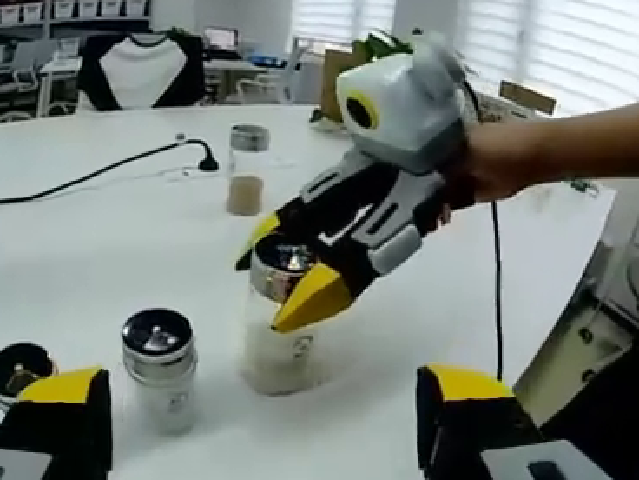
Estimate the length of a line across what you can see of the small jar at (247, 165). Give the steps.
Actual size ~ 12.7 cm
Endpoints: (245, 215), (250, 126)
Size in the image = sqrt((250 - 245)**2 + (215 - 126)**2) = 89 px
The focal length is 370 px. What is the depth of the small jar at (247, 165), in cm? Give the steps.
Distance = focal length * actual size / size in the image = 370 * 12.7 / 89 = 52.8 cm
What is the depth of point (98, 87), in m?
1.14
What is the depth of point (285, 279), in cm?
21.8
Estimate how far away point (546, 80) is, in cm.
172.5
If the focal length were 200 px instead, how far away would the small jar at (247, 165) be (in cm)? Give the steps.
Distance = focal length * actual size / size in the image = 200 * 12.7 / 89 = 28.5 cm
